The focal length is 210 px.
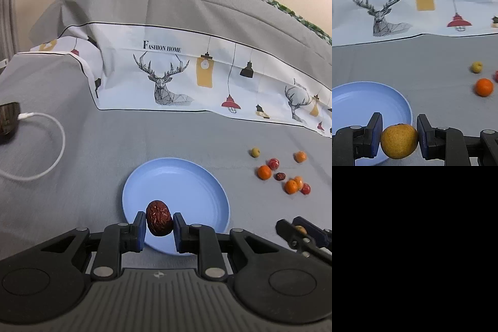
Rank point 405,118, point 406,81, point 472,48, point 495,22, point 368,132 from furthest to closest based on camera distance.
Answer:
point 495,22 → point 472,48 → point 406,81 → point 405,118 → point 368,132

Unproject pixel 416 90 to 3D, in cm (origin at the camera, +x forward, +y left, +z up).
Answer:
(44.0, -0.4, -1.5)

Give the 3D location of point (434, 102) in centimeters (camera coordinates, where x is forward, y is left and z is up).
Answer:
(41.0, -3.8, -3.9)

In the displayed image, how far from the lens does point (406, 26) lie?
63.5 cm

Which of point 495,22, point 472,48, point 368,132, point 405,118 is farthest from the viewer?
point 495,22

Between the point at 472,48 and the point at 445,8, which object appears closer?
the point at 472,48

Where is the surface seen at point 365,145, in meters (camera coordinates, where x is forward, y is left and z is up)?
(0.097, 0.024, -0.031)

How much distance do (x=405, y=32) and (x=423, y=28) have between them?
5.7 cm

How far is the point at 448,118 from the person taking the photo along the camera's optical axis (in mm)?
378

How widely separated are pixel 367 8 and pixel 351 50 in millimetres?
180

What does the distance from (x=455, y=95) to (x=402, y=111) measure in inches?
4.66

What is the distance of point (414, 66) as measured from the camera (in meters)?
0.502

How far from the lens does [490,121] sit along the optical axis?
0.365 meters

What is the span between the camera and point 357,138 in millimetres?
101

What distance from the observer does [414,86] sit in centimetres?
45.1

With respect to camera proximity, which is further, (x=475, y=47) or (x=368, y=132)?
(x=475, y=47)

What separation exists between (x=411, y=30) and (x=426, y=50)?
0.361ft

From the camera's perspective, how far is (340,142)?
0.270 ft

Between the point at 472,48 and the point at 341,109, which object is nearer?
the point at 341,109

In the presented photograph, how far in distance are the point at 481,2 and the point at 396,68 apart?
1.321ft

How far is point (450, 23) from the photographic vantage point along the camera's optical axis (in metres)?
0.645

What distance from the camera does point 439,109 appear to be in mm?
396

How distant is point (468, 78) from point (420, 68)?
0.376ft
